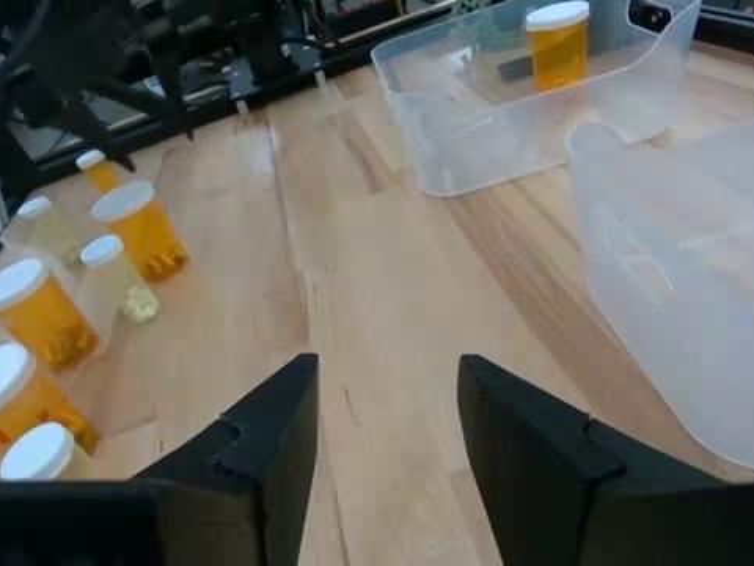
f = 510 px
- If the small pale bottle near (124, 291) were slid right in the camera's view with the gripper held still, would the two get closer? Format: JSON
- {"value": "yes"}
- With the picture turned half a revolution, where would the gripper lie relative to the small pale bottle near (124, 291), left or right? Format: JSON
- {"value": "left"}
